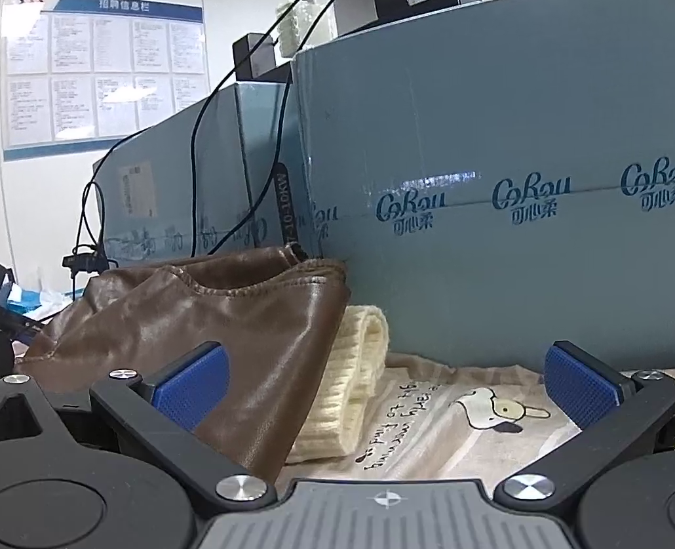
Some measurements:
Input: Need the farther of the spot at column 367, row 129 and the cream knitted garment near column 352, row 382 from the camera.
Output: the spot at column 367, row 129
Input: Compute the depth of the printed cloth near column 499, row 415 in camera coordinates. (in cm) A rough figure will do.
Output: 27 cm
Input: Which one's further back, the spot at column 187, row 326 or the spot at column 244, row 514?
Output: the spot at column 187, row 326
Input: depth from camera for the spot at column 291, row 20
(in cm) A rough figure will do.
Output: 46 cm
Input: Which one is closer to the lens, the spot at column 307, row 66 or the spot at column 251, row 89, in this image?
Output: the spot at column 307, row 66
